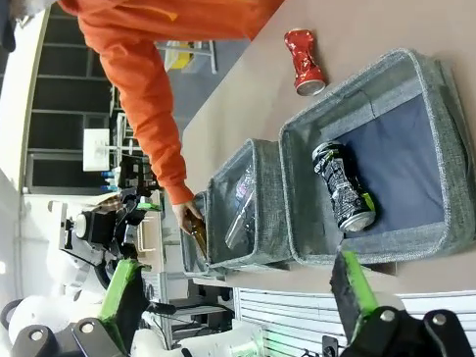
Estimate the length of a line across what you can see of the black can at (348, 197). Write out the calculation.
Actual size ≈ 13.5 cm
Edge pixels: (325, 143), (362, 229)
Size in the image = √((362 - 325)² + (229 - 143)²) = 94 px
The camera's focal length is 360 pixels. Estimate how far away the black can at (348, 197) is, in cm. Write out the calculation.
Depth = focal length · actual size / size in the image = 360 · 13.5 / 94 = 51.7 cm
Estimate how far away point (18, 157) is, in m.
4.91
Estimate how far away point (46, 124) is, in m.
5.46
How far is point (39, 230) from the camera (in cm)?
499.1
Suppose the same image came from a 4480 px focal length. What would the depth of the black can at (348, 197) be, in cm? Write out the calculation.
Depth = focal length · actual size / size in the image = 4480 · 13.5 / 94 = 643.4 cm
